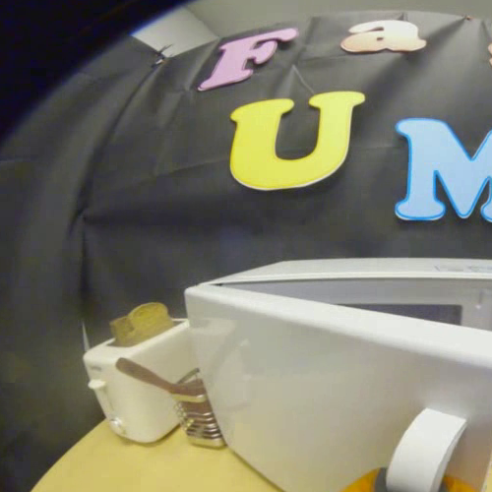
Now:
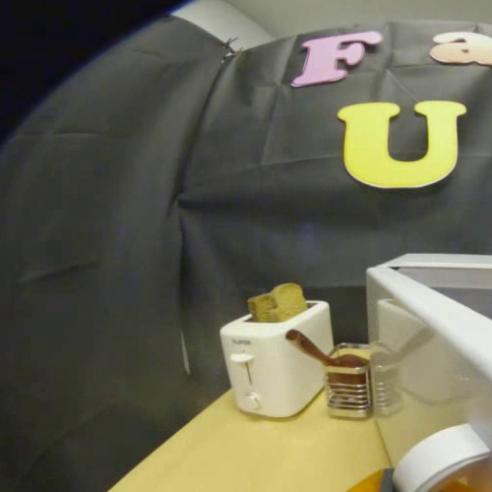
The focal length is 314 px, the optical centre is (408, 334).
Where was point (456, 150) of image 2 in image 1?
[347, 142]
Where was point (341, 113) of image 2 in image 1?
[235, 113]
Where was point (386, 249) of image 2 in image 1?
[269, 257]
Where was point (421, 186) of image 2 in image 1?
[306, 185]
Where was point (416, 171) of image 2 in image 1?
[302, 169]
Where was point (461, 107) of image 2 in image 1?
[360, 96]
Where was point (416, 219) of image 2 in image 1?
[304, 222]
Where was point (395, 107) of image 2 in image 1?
[289, 102]
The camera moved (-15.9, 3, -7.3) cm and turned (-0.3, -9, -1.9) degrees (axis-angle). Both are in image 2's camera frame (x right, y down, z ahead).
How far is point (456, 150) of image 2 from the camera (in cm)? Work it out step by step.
In image 1: (347, 142)
Lens distortion: too large to triangulate
Estimated depth ≈ 71.0 cm
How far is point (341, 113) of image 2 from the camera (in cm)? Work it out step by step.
In image 1: (235, 113)
Lens distortion: too large to triangulate
Estimated depth ≈ 67.0 cm
